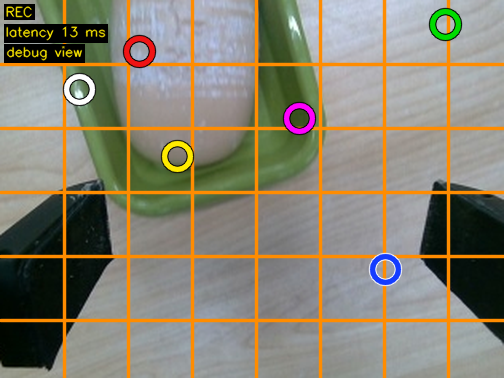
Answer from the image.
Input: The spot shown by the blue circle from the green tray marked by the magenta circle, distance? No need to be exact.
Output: 4 inches
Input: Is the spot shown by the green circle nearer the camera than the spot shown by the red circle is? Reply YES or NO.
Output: NO
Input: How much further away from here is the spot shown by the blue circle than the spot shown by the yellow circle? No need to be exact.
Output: 2 inches
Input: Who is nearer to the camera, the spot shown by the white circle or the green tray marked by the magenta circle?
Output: The spot shown by the white circle
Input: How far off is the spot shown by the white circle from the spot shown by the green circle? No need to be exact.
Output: 7 inches
